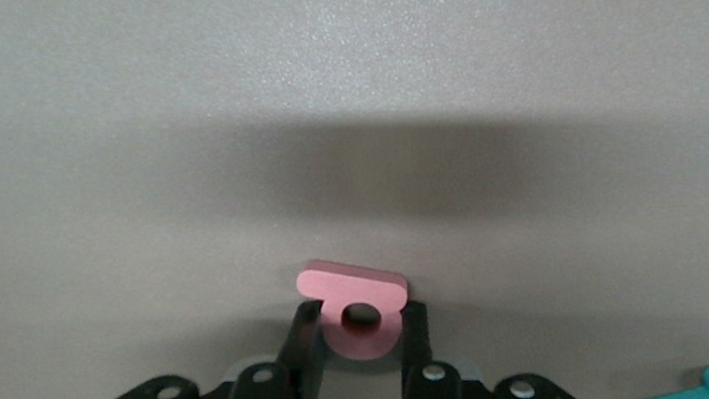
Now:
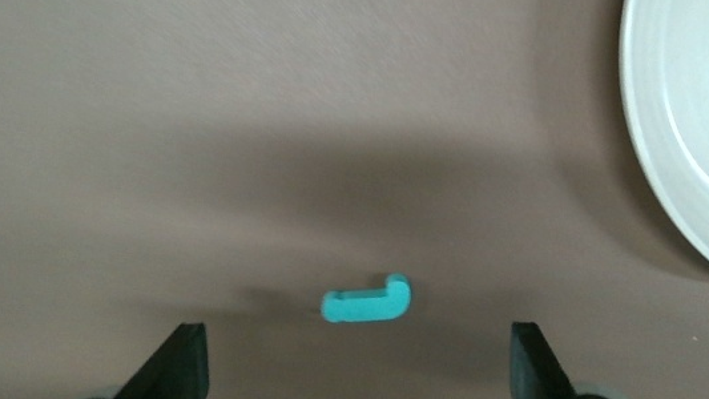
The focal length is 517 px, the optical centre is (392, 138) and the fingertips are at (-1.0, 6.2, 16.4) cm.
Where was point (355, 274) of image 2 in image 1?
[661, 376]
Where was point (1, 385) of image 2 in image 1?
out of view
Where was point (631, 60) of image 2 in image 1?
out of view
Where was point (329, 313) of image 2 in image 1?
out of view
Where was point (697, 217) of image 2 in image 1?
out of view
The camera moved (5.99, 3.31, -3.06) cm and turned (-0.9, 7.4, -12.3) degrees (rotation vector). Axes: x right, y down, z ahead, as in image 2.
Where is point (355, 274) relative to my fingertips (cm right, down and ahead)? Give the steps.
In image 1: (661, 376)
Lens distortion: small
Without the rotation = (661, 376) rotated by (0.9, -7.4, 12.3) degrees = (528, 397)
Shift in x = 528 - 355 = 173 px
Pixels from centre = 528 - 392 = 136 px
Depth = (focal length × move right - pixels from centre × move ahead) / shift = (517 × 5.99 - 136 × (-3.06)) / 173 = (3096.83 - (-416.16)) / 173 = 3512.99 / 173 = 20.3 cm
Right of the camera = (x - centre x) × depth / focal length = (355 - 392) × 20.3 / 517 = -1.5 cm
Down from the camera = (y - centre y) × depth / focal length = (274 - 138) × 20.3 / 517 = 5.3 cm
From the fingertips = (right, down, depth) - fingertips = (-1.5, 5.3, 20.3) - (-1.0, 6.2, 16.4) = (-0.5, -0.9, 3.9) cm
Between the fingers? no
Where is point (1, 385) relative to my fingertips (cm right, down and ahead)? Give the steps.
In image 1: out of view, so can't triangulate
Depth ≈ 19.0 cm
Right of the camera = (x - centre x) × depth / focal length = (1 - 392) × 19.0 / 517 = -14.4 cm
Down from the camera = (y - centre y) × depth / focal length = (385 - 138) × 19.0 / 517 = 9.1 cm
From the fingertips = (right, down, depth) - fingertips = (-14.4, 9.1, 19.0) - (-1.0, 6.2, 16.4) = (-13.4, 2.9, 2.6) cm
Between the fingers? no
